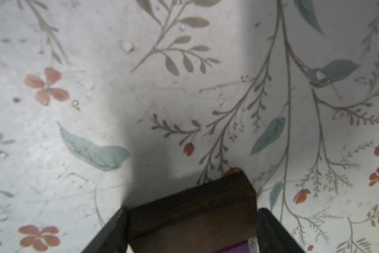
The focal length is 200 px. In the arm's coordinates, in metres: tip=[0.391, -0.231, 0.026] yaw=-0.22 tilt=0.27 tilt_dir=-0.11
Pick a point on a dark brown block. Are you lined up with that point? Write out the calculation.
Dark brown block: pixel (189, 221)
Spot straight below the gripper: (194, 218)
Error right in the picture ~ -0.005 m
Error up in the picture ~ 0.007 m
Picture right, in the arm's axes = (cos(yaw), sin(yaw)) = (cos(-0.22), sin(-0.22)) = (0.976, -0.218)
Picture up, in the arm's axes = (-sin(yaw), cos(yaw)) = (0.218, 0.976)
Move = error right * picture right + error up * picture up = -0.005 * (0.976, -0.218) + 0.007 * (0.218, 0.976) = (-0.003, 0.008) m
Target = tip + move = (0.391, -0.231) + (-0.003, 0.008) = (0.388, -0.223) m
Distance to move = sqrt((-0.003)**2 + 0.008**2) = 0.009 m
Lined up (within 0.02 m)? 0.009 < 0.02, so yes
